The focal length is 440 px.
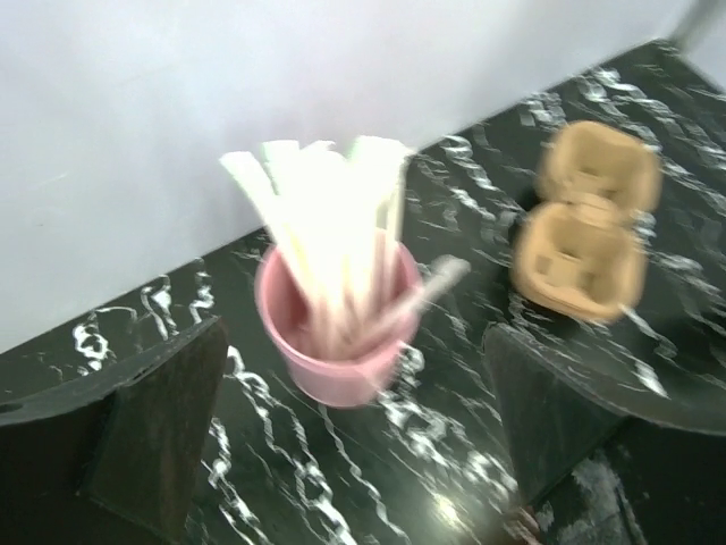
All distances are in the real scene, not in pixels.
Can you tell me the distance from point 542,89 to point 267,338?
47.6 centimetres

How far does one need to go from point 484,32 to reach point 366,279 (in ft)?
0.925

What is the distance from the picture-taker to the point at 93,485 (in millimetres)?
75

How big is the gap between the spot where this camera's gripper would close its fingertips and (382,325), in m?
0.155

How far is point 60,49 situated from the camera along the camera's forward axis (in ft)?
0.770

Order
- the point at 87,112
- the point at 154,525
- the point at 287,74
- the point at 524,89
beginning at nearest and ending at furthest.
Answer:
the point at 154,525 < the point at 87,112 < the point at 287,74 < the point at 524,89

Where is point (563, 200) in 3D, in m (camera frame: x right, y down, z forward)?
(0.196, -0.075, 0.434)

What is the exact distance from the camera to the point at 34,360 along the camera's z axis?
41.4 centimetres

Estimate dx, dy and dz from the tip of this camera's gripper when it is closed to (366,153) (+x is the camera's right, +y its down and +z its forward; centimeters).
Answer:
(0.3, -8.9, 10.2)

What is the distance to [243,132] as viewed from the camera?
0.354 metres

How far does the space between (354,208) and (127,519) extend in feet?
0.692

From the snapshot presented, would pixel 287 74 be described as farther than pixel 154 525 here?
Yes

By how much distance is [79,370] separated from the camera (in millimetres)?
411

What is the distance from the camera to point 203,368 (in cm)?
12.7

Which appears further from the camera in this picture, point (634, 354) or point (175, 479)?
point (634, 354)

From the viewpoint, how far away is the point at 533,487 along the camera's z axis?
111 mm

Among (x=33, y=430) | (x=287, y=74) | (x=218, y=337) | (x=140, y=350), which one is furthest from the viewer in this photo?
(x=140, y=350)

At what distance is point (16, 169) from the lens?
0.275 meters

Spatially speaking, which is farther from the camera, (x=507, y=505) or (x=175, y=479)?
(x=507, y=505)

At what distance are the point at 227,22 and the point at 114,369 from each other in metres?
0.252

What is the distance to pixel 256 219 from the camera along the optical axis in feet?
1.526

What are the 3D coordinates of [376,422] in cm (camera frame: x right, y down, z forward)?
(1.0, 13.3, 40.2)

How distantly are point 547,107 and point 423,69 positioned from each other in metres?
0.239

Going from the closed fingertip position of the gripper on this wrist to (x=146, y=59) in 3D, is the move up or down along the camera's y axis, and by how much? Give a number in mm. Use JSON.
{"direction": "up", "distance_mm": 150}

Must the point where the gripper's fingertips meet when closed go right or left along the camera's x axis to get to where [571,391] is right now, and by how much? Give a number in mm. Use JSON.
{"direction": "right", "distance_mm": 45}

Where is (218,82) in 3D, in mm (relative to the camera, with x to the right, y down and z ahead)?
(-101, -135, 305)

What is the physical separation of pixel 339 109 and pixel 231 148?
0.338 ft
